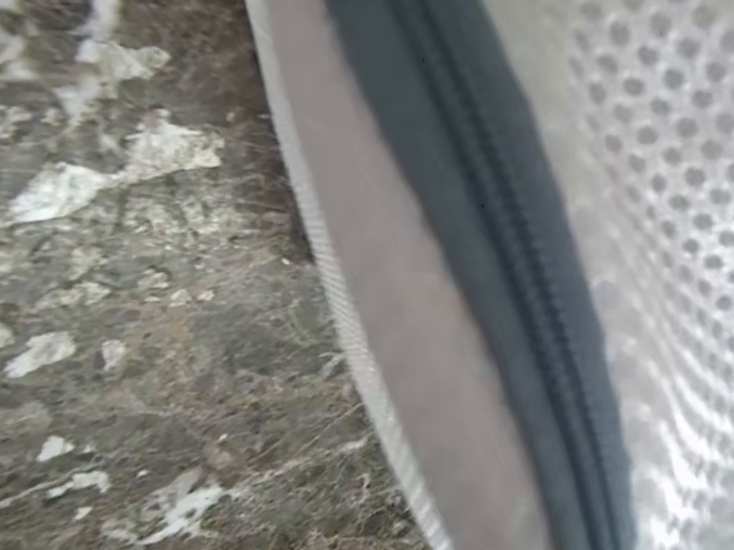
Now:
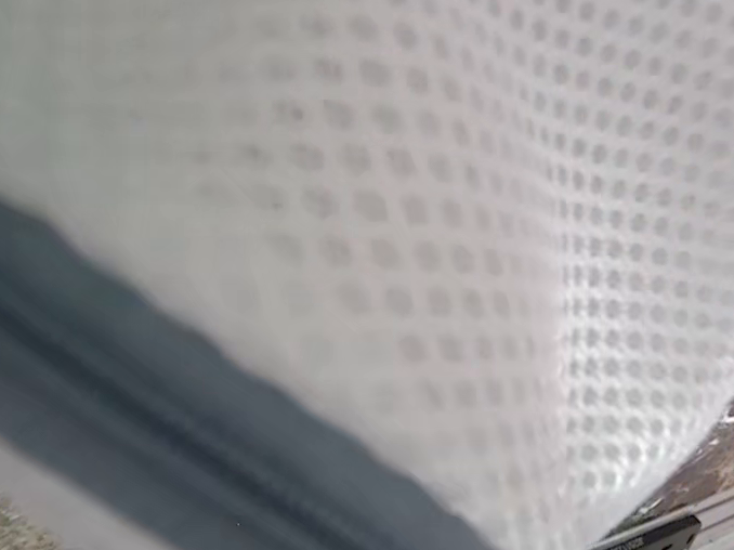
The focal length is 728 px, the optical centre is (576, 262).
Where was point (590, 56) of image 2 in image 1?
moved
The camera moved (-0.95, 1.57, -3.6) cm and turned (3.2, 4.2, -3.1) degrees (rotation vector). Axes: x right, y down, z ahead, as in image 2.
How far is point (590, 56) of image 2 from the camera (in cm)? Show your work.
In image 1: it moved, so can't triangulate
Depth by eye ≈ 7.5 cm
